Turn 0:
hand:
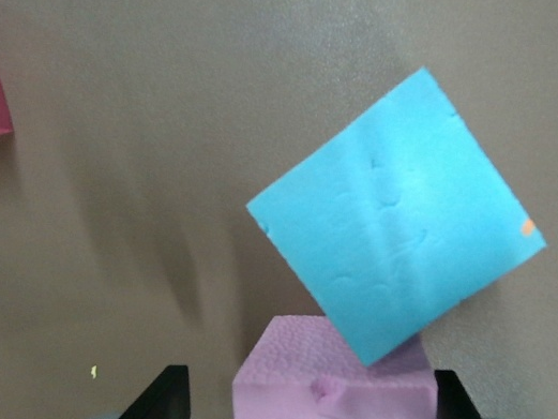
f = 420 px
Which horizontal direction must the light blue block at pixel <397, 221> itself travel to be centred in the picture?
Left
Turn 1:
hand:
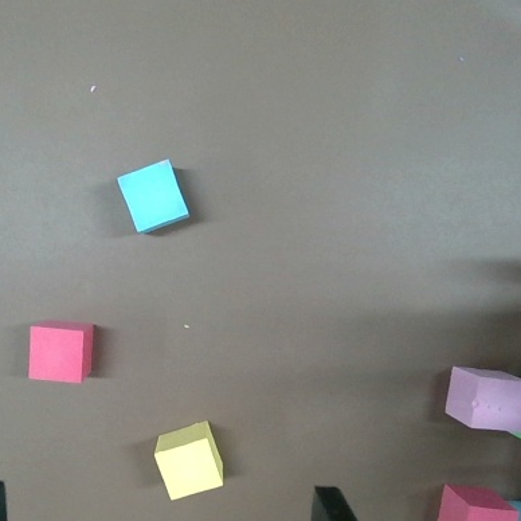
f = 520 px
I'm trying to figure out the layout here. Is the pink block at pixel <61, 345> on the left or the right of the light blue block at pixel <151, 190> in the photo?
Left
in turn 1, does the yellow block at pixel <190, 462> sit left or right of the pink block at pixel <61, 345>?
Right
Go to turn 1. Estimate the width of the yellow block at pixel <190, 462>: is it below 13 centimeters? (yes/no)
Yes
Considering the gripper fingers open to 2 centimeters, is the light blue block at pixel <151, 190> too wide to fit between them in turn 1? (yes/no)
Yes
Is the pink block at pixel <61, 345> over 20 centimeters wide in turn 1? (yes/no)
No
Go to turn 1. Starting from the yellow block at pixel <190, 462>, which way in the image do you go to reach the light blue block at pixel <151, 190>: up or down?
Up
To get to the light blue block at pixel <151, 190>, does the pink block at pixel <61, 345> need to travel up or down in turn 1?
Up
